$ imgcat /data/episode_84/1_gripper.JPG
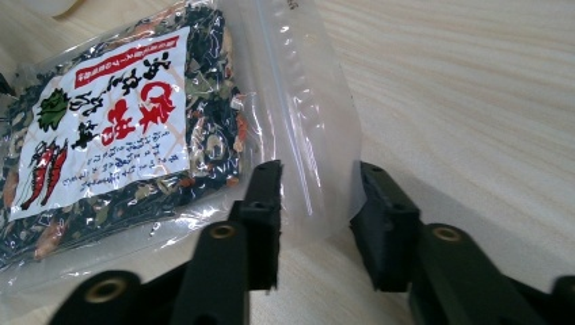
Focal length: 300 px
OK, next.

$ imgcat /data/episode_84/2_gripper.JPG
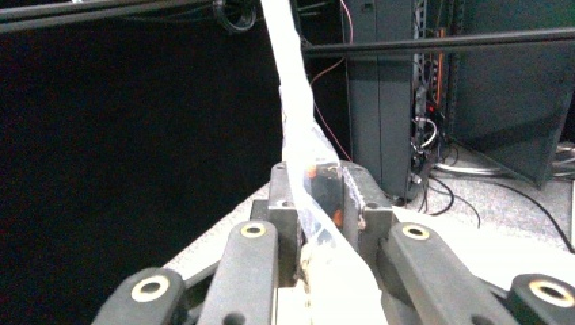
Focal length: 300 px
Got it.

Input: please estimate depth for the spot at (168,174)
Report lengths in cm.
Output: ~88.5cm
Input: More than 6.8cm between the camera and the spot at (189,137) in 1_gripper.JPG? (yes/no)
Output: yes
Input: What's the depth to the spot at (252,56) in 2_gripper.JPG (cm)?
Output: ~106.4cm
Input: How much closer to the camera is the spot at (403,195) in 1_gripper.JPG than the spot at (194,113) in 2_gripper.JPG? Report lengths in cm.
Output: 84.4cm
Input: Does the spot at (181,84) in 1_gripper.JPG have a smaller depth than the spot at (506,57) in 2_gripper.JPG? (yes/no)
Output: yes
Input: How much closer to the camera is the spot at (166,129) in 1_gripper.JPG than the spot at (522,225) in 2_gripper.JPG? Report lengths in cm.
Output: 108.5cm
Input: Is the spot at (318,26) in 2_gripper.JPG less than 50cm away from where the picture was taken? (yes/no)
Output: no
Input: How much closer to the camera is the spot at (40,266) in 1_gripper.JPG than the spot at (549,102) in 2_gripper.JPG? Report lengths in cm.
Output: 94.1cm
